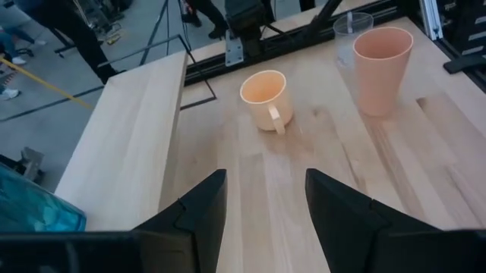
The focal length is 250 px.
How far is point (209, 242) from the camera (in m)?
0.074
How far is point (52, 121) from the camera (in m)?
2.827
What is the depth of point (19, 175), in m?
0.265
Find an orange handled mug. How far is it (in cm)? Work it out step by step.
Position in the image: (263, 93)
Opposite edges: (259, 72), (273, 130)
Apparent size = √((273 - 259)² + (130 - 72)²) = 60 px
Physical size ≈ 11.3 cm
Depth = focal length × physical size / apparent size = 250 × 11.3 / 60 = 47.1 cm
